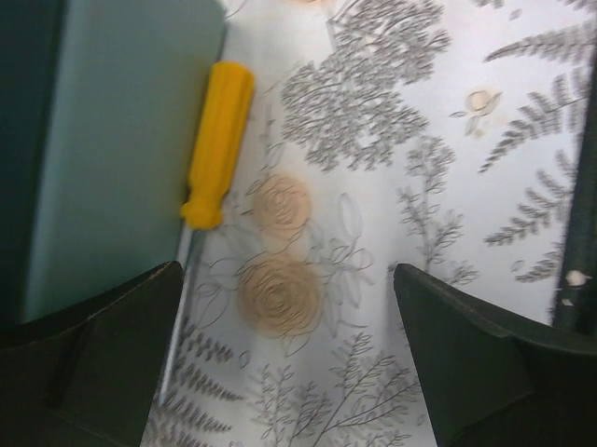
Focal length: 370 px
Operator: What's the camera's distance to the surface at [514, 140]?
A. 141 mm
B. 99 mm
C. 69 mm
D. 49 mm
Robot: A.
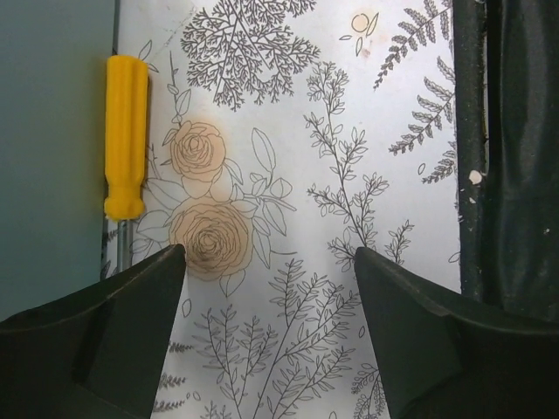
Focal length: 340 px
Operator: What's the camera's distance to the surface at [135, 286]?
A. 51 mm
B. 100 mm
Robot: B.
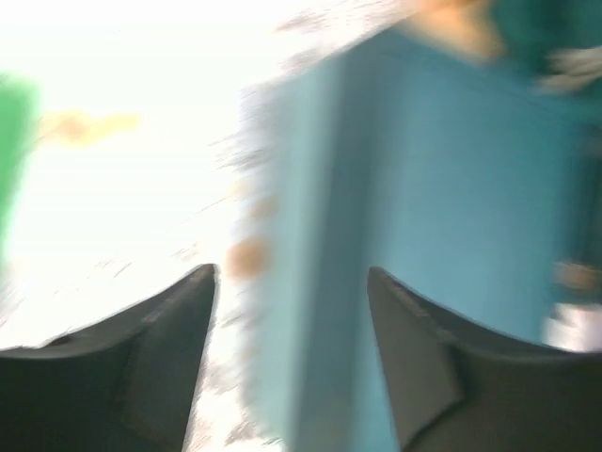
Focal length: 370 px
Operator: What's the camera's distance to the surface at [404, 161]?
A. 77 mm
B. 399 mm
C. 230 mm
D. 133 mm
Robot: C.
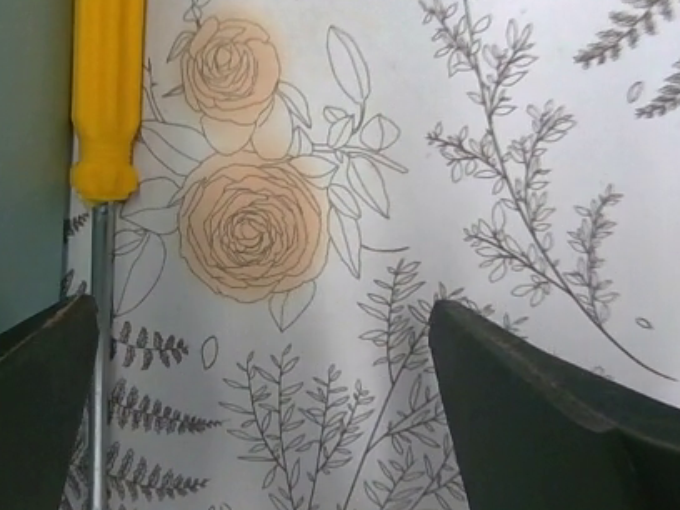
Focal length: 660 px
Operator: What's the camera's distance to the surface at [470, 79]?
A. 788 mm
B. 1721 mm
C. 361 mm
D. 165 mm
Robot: D.
